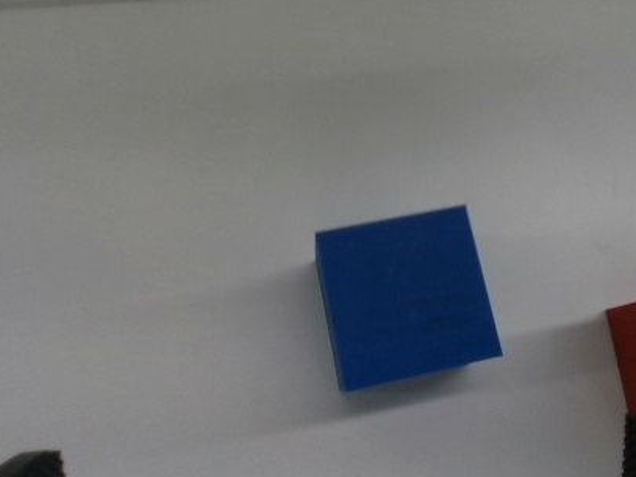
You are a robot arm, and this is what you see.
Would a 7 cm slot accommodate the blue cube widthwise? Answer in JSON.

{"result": true}

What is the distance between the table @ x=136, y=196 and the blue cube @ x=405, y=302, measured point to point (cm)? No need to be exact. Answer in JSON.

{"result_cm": 12}

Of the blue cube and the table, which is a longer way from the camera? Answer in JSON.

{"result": "table"}

